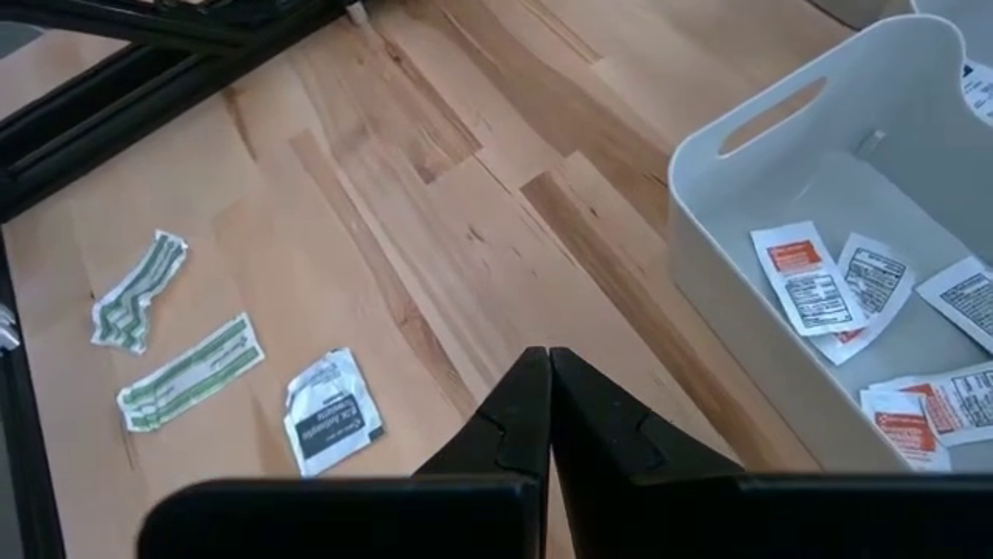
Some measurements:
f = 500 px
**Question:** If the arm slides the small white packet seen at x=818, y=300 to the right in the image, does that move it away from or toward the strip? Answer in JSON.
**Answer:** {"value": "away from"}

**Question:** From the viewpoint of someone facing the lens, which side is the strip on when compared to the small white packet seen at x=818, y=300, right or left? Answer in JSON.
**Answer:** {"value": "right"}

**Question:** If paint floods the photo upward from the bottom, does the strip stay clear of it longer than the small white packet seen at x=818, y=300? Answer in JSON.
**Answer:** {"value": "no"}

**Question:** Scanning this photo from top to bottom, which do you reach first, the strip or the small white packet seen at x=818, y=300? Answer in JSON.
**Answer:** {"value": "the small white packet"}

